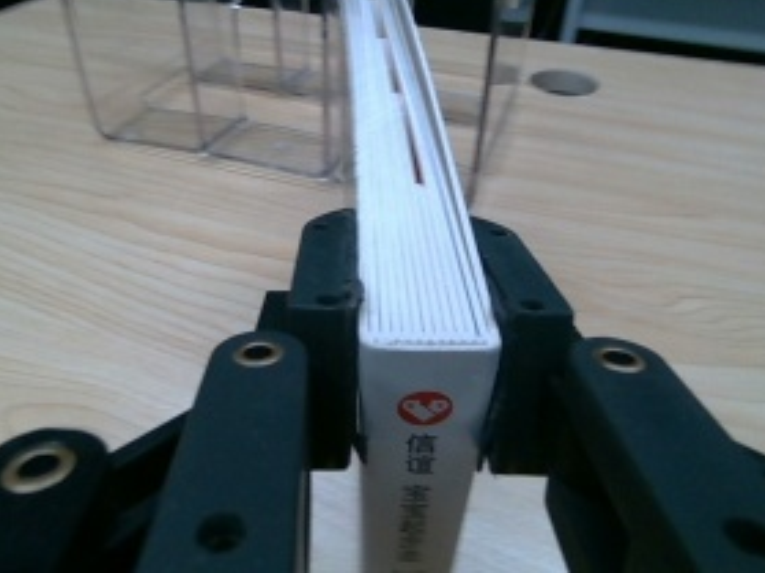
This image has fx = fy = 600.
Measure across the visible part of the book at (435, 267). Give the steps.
Real span: about 1.8 cm
Opposite edges: (359, 271), (482, 265)
Apparent span = sqrt((482 - 359)^2 + (271 - 265)^2) = 123 px
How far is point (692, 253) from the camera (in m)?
0.280
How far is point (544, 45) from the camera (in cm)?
50.5
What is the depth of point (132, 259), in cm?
28.2
